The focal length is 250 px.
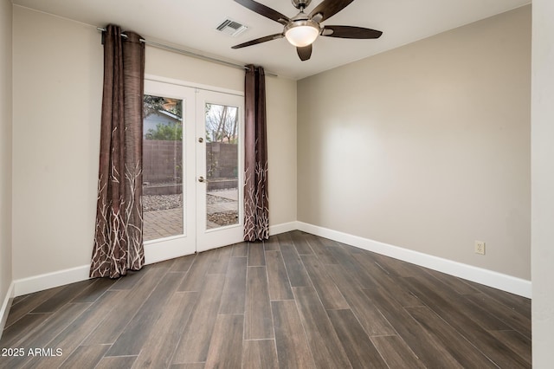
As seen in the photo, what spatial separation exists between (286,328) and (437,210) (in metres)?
2.18

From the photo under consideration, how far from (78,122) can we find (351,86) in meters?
3.39

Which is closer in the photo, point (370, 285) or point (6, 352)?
point (6, 352)

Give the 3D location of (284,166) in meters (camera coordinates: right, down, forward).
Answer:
(0.13, -0.31, 4.42)

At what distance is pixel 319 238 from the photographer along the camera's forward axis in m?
4.09

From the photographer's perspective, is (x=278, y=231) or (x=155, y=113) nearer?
(x=155, y=113)

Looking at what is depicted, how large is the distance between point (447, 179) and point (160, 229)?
3.41 m

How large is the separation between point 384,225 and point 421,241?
0.46 meters

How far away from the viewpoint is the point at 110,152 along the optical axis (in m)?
2.69

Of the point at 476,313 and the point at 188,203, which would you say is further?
the point at 188,203

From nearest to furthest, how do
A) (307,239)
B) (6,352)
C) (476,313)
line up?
(6,352)
(476,313)
(307,239)

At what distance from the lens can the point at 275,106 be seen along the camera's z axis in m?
4.25

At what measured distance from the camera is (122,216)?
275 centimetres

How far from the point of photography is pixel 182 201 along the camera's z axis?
3.33 m

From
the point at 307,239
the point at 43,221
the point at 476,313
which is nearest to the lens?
the point at 476,313

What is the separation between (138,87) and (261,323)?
2724 millimetres

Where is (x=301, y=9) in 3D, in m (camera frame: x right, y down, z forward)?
(0.20, -1.44, 2.10)

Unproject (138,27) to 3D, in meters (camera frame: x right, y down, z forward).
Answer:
(-1.48, -1.68, 2.73)

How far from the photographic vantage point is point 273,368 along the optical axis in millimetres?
1493

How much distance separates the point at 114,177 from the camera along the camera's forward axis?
269cm

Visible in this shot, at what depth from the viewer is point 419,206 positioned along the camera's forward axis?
9.99 feet

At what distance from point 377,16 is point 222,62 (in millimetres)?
2053

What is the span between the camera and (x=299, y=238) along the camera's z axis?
409cm
